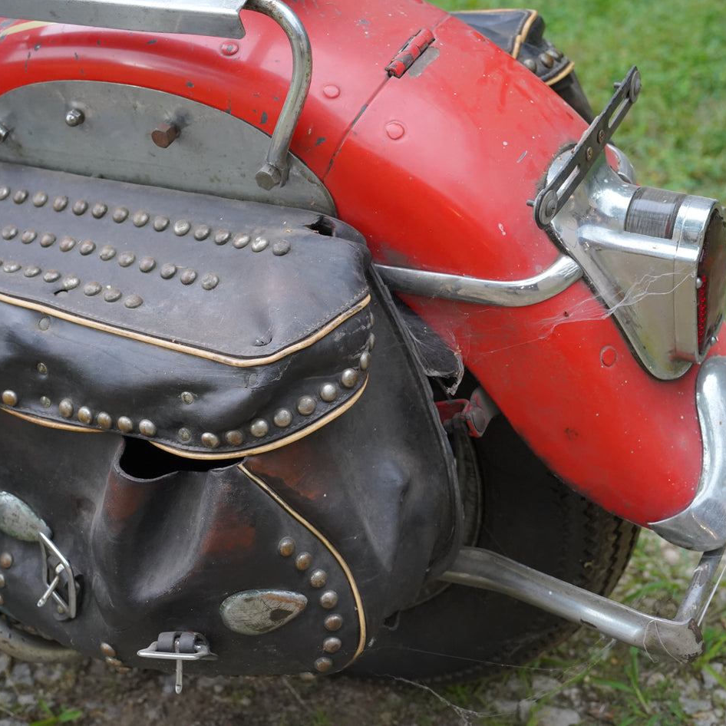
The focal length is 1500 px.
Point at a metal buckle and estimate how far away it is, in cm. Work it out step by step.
Position in the image: (58, 579)
Edges: (41, 531), (69, 618)
Size in pixels = √((69 - 41)² + (618 - 531)²) = 91 px
Actual size ≈ 6.6 cm
Distance from the camera = focal length × actual size / size in pixels = 1500 × 6.6 / 91 = 108.8 cm
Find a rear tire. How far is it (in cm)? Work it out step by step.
Position in the image: (513, 534)
Edges: (415, 678), (571, 490)
Size in pixels = √((571 - 415)² + (678 - 490)²) = 244 px
Actual size ≈ 20.0 cm
Distance from the camera = focal length × actual size / size in pixels = 1500 × 20.0 / 244 = 123.0 cm
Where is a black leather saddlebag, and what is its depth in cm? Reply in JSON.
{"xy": [149, 413], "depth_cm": 97.9}
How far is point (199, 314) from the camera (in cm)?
98.6
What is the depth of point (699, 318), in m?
1.026
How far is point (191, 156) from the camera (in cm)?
107.0
